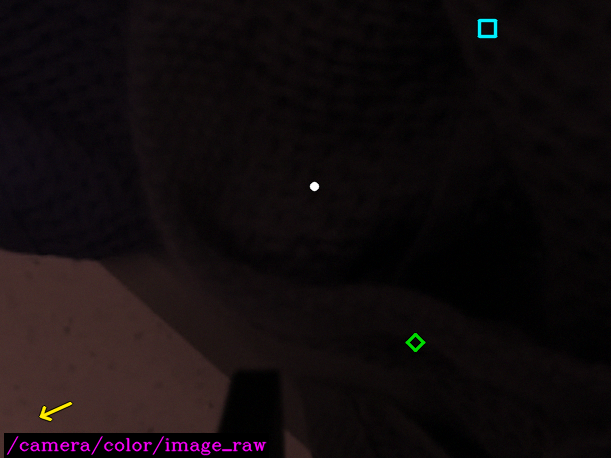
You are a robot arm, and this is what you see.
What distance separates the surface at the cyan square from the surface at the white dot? 5.5 centimetres.
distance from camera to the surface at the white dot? 17.1 centimetres.
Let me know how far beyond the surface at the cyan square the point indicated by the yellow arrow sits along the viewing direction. 17.2 centimetres.
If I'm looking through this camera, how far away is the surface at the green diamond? 16.5 centimetres.
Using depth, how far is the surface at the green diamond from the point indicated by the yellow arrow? 16.2 centimetres.
